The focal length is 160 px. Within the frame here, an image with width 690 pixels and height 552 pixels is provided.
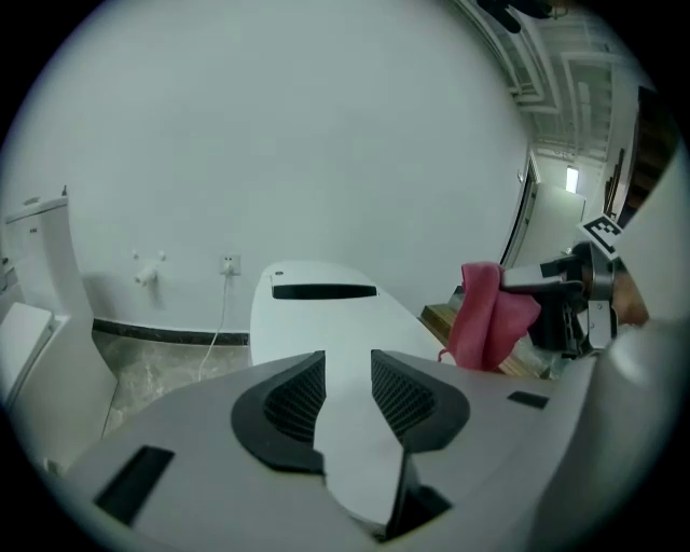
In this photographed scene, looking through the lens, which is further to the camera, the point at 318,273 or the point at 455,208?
the point at 455,208

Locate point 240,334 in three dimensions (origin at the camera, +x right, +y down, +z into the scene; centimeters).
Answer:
(-49.9, 28.7, 68.0)

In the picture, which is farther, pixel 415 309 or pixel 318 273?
pixel 415 309

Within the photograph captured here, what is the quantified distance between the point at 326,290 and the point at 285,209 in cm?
35.8

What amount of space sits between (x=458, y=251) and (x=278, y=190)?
1.20 meters

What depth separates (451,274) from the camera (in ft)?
3.66

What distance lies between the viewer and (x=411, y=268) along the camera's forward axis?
3.027 ft

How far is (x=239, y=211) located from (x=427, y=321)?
1348 mm

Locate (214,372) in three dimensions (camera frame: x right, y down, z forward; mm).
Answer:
(-570, 426, 533)

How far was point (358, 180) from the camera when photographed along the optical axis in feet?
1.95

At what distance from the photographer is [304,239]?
0.62 metres

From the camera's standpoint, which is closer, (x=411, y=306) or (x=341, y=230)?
(x=341, y=230)

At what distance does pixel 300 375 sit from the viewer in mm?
81

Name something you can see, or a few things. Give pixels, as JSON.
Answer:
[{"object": "lid", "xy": [322, 314]}, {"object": "cloth", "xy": [491, 318]}]

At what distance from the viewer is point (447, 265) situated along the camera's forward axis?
3.460 ft

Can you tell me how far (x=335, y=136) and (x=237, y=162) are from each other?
0.36m

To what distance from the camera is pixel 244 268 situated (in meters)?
0.57

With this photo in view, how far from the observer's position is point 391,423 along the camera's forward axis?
8.4 centimetres
